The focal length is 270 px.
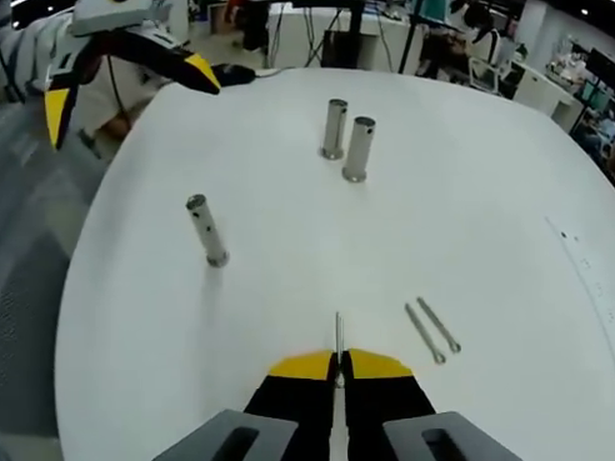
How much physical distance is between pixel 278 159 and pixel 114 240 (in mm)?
192

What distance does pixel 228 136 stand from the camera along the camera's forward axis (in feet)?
1.011

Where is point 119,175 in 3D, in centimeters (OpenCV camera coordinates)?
(-23.5, -6.8, 26.4)

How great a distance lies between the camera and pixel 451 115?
39.9cm

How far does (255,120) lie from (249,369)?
300 millimetres

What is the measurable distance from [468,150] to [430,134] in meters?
0.062

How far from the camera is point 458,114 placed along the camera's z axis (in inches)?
15.99

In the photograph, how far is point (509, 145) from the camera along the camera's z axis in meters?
0.361

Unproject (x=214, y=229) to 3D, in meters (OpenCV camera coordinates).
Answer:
(-0.063, -0.001, 0.171)

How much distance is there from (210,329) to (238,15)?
4.300m

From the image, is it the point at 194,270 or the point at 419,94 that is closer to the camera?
the point at 194,270

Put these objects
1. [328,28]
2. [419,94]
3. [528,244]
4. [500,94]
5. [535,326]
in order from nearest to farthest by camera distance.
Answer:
[535,326]
[528,244]
[419,94]
[328,28]
[500,94]

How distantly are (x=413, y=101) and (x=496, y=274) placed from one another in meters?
0.348

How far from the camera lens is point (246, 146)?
11.62 inches

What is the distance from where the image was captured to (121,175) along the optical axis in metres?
0.265

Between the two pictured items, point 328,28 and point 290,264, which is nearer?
point 290,264

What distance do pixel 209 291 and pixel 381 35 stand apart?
1.968 meters

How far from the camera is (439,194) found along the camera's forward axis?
26.0 centimetres

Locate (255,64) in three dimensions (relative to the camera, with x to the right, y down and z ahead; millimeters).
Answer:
(-632, -1882, 2563)

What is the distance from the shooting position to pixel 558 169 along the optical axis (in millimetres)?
345

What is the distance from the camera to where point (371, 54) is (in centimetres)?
160.5

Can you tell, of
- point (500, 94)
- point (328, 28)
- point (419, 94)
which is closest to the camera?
point (419, 94)

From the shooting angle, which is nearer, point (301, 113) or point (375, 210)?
point (375, 210)
